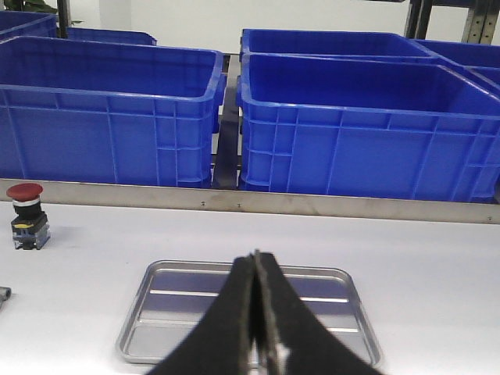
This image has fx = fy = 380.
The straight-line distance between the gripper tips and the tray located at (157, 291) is 12.6 inches.
